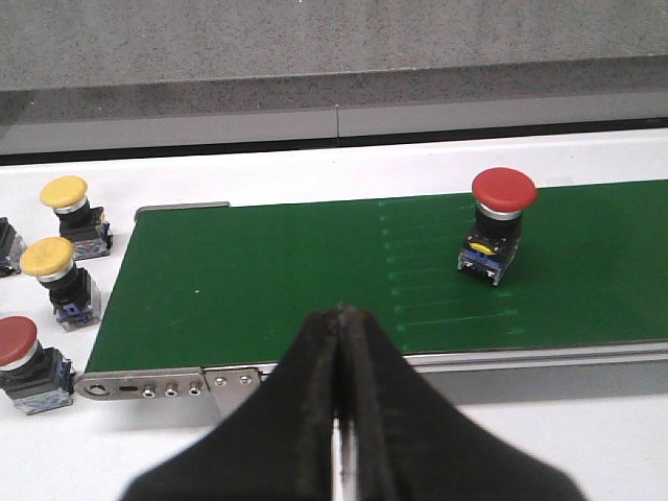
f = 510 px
If you cut the photo vertically between the round red button cap at (502, 188) and the yellow button at (47, 256), would the yellow button at (47, 256) be on the right-hand piece?
Answer: No
Looking at this photo, which side of the yellow button at (47, 256) holds the round red button cap at (502, 188), right or left?
Answer: Right
